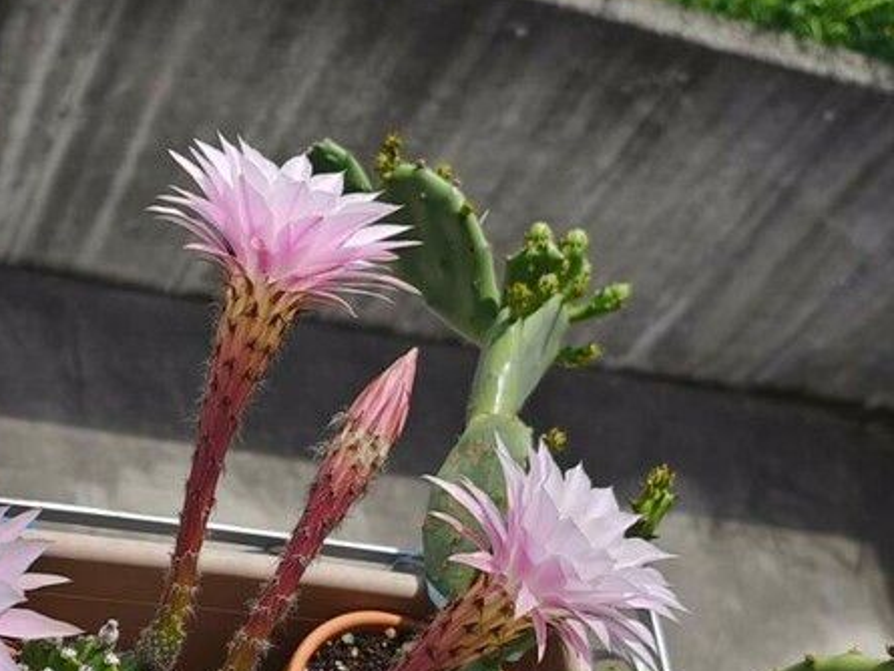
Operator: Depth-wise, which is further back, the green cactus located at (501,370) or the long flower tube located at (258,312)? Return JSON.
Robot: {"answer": "green cactus"}
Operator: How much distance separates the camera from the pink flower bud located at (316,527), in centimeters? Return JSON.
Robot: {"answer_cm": 77.9}
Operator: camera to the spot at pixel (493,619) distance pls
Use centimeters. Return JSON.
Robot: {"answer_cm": 74.8}
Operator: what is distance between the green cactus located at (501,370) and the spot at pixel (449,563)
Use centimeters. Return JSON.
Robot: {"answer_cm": 9.8}
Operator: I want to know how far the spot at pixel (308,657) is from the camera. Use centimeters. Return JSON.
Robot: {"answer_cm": 91.0}
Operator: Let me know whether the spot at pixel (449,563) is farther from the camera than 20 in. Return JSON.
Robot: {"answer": true}
